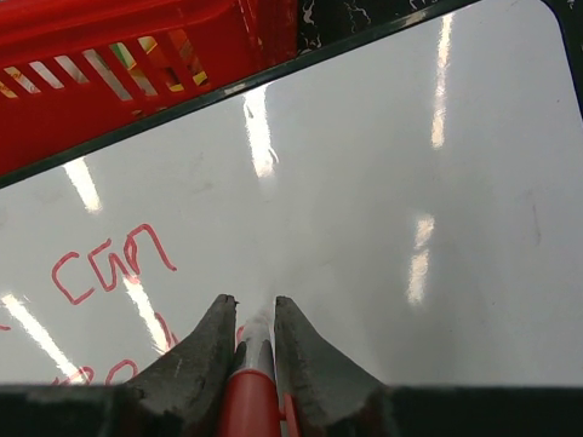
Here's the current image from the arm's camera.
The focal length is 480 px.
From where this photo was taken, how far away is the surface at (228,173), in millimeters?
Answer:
Approximately 209 millimeters.
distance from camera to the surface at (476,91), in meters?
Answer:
Looks like 0.197 meters.
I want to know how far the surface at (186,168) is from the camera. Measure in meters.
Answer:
0.210 meters from the camera.
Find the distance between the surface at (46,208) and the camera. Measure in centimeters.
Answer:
21.7 centimeters from the camera.
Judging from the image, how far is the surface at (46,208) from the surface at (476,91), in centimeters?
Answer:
19.6 centimeters
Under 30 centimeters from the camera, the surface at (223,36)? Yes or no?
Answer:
yes
